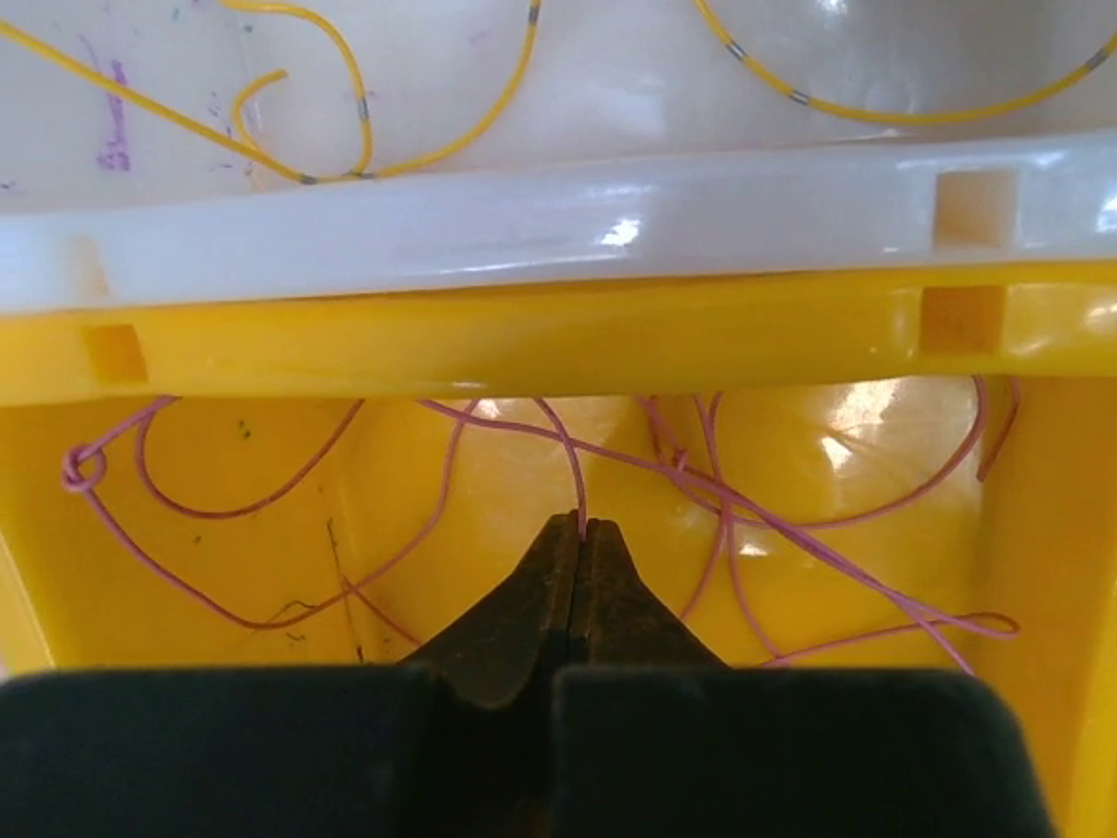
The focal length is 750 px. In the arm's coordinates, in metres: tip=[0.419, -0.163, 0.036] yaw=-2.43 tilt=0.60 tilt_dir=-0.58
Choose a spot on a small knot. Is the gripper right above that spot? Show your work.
Small knot: at (73, 480)
Spot straight below the gripper: (598, 504)
Error right in the image ≈ -0.058 m
Error up in the image ≈ 0.028 m
Image right, in the arm's axes = (cos(yaw), sin(yaw)) = (cos(-2.43), sin(-2.43)) = (-0.757, -0.653)
Image up, in the arm's axes = (-sin(yaw), cos(yaw)) = (0.653, -0.757)
Move = error right × image right + error up × image up = -0.058 × (-0.757, -0.653) + 0.028 × (0.653, -0.757) = (0.062, 0.017) m
New position = tip + move = (0.419, -0.163) + (0.062, 0.017) = (0.481, -0.146) m
Length of the move = √(0.062² + 0.017²) = 0.064 m
Lined up (within 0.02 m)? 0.064 ≥ 0.02, so no
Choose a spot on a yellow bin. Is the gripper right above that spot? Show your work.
Yellow bin: at (1079, 541)
Spot straight below the gripper: (598, 504)
Error right in the image ≈ 0.084 m
Error up in the image ≈ 0.011 m (as if seen from straight overhead; perspective puts the point's pixel below the landing spot)
Image right, in the arm's axes = (cos(yaw), sin(yaw)) = (cos(-2.43), sin(-2.43)) = (-0.757, -0.653)
Image up, in the arm's axes = (-sin(yaw), cos(yaw)) = (0.653, -0.757)
Move = error right × image right + error up × image up = 0.084 × (-0.757, -0.653) + 0.011 × (0.653, -0.757) = (-0.056, -0.063) m
New position = tip + move = (0.419, -0.163) + (-0.056, -0.063) = (0.363, -0.226) m
Length of the move = √((-0.056)² + (-0.063)²) = 0.084 m
Lined up (within 0.02 m)? 0.084 ≥ 0.02, so no
